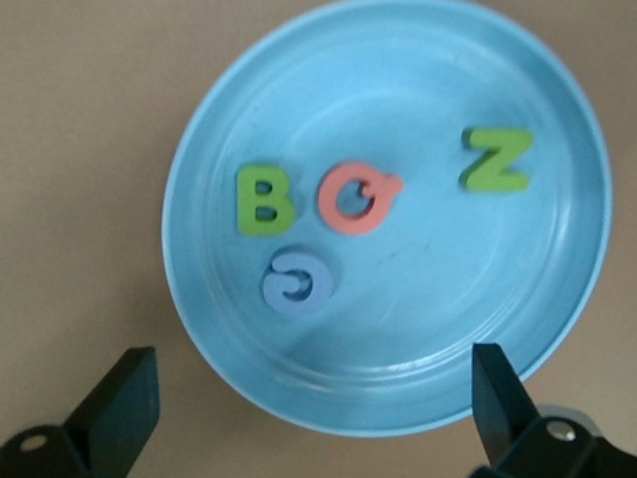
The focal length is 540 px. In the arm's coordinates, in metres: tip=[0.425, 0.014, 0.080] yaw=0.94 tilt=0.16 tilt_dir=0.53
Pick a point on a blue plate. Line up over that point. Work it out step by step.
Blue plate: at (379, 79)
Where the gripper would land: (298, 263)
Offset right in the image ≈ 0.038 m
Offset up in the image ≈ 0.081 m
Image right, in the arm's axes = (cos(yaw), sin(yaw)) = (cos(0.94), sin(0.94)) = (0.590, 0.808)
Image up, in the arm's axes = (-sin(yaw), cos(yaw)) = (-0.808, 0.590)
Move = offset right · image right + offset up · image up = 0.038 · (0.590, 0.808) + 0.081 · (-0.808, 0.590) = (-0.043, 0.078) m
Goal = tip + move = (0.425, 0.014) + (-0.043, 0.078) = (0.382, 0.092) m
Length of the move = √((-0.043)² + 0.078²) = 0.089 m
Already lined up (within 0.02 m)? 0.089 ≥ 0.02, so no
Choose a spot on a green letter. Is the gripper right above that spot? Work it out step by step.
Green letter: at (265, 210)
Where the gripper would land: (298, 263)
Offset right in the image ≈ -0.013 m
Offset up in the image ≈ 0.024 m
Image right, in the arm's axes = (cos(yaw), sin(yaw)) = (cos(0.94), sin(0.94)) = (0.590, 0.808)
Image up, in the arm's axes = (-sin(yaw), cos(yaw)) = (-0.808, 0.590)
Move = offset right · image right + offset up · image up = -0.013 · (0.590, 0.808) + 0.024 · (-0.808, 0.590) = (-0.027, 0.004) m
Goal = tip + move = (0.425, 0.014) + (-0.027, 0.004) = (0.398, 0.018) m
Length of the move = √((-0.027)² + 0.004²) = 0.027 m
Lined up (within 0.02 m)? 0.027 ≥ 0.02, so no
